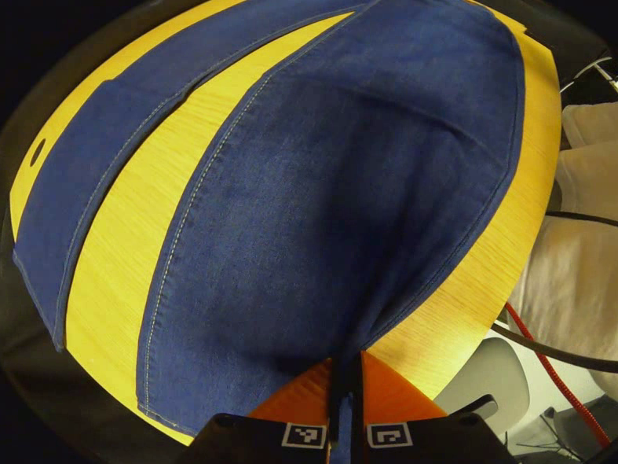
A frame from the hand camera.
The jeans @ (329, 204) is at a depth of 12.9 cm.
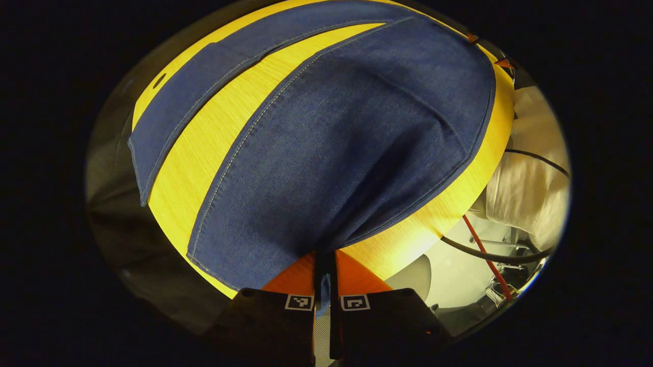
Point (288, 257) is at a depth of 13.0 cm.
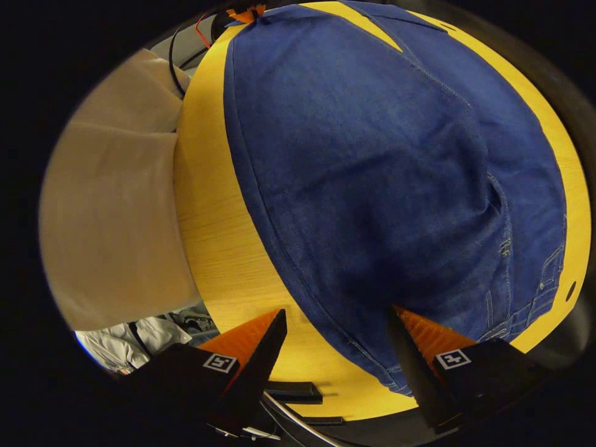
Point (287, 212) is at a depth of 14.3 cm.
